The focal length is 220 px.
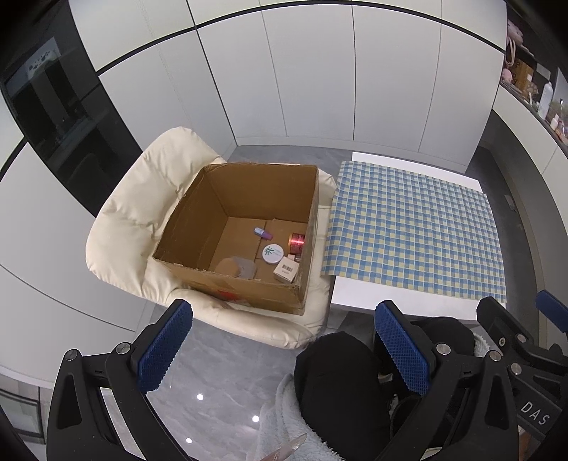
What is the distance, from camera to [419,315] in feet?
1.388

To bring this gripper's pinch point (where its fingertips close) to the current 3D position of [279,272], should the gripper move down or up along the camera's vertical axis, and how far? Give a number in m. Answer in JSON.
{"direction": "down", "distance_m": 0.043}

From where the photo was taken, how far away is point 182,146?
1.852 feet

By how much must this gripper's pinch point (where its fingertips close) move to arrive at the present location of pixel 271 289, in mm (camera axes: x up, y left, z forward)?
(-49, 20, 233)

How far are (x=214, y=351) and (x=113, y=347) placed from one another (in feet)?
1.736

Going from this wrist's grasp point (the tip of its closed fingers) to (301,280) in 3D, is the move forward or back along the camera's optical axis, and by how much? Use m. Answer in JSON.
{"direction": "forward", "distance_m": 0.243}

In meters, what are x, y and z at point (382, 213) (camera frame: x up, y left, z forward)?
(0.078, -0.287, 0.577)

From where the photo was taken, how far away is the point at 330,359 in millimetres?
344

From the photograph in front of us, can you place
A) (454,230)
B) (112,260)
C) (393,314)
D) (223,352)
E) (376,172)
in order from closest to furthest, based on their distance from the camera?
1. (393,314)
2. (112,260)
3. (454,230)
4. (376,172)
5. (223,352)

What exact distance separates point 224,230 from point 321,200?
317 mm

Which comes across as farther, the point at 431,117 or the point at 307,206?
the point at 431,117

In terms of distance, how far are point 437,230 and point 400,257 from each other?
6.61 inches

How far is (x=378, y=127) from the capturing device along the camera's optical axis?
3.851 ft

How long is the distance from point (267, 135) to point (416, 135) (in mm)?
1065

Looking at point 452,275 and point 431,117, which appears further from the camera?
point 431,117

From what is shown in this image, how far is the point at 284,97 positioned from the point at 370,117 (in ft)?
1.829

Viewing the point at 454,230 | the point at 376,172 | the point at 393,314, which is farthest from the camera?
the point at 376,172

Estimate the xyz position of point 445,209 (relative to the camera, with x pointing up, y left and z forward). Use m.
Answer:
(0.100, -0.518, 0.549)

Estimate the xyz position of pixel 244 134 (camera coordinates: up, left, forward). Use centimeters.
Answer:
(81.8, 29.3, 152.7)

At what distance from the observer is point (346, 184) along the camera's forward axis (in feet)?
2.133

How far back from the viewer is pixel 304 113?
1.253m

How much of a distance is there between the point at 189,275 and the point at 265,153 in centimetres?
133.5

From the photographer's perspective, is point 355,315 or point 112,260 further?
point 355,315

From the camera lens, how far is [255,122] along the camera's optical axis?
55.08 inches

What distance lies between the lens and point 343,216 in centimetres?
58.8

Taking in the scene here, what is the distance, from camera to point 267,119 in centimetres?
135.9

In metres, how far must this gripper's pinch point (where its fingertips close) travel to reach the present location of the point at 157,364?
0.083
